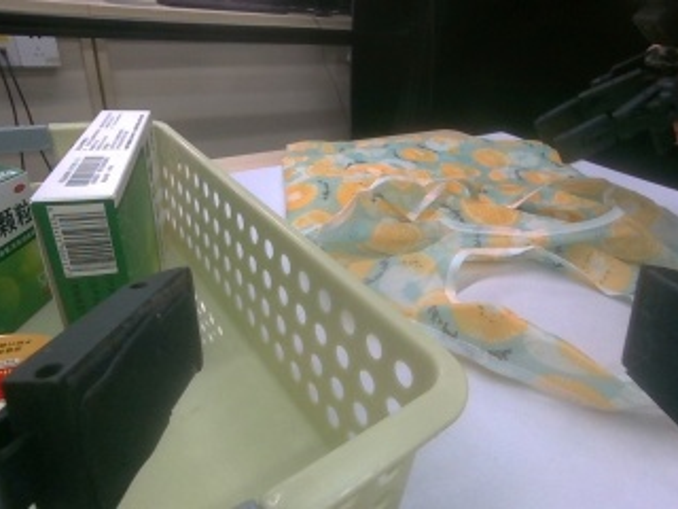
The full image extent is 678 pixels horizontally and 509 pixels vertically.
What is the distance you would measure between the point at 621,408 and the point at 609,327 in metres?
0.074

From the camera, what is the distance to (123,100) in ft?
4.607

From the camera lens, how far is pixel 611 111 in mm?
343

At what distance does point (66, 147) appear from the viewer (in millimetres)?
294

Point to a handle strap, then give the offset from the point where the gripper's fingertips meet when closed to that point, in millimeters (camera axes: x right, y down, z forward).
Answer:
(511, 255), offset (116, -7, 233)

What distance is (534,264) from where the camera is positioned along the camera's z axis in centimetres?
34.9

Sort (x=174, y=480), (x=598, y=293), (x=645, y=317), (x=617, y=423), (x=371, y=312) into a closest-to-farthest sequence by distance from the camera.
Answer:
(x=645, y=317), (x=371, y=312), (x=174, y=480), (x=617, y=423), (x=598, y=293)

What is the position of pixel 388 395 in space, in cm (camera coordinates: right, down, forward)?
(1.7, 4.7, 15.2)

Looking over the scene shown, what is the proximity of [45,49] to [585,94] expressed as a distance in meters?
1.332

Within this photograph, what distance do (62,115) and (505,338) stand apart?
55.82 inches

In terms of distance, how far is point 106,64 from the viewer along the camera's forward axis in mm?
1329

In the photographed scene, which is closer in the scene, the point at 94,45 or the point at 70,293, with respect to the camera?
the point at 70,293

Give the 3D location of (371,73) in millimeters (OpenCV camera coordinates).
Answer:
(111, -599, 1513)

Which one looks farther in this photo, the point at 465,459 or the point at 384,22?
the point at 384,22

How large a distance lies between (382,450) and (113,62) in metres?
1.516

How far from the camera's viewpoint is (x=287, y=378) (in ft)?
0.712

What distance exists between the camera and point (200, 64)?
1496mm

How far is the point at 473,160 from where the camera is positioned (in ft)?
1.830
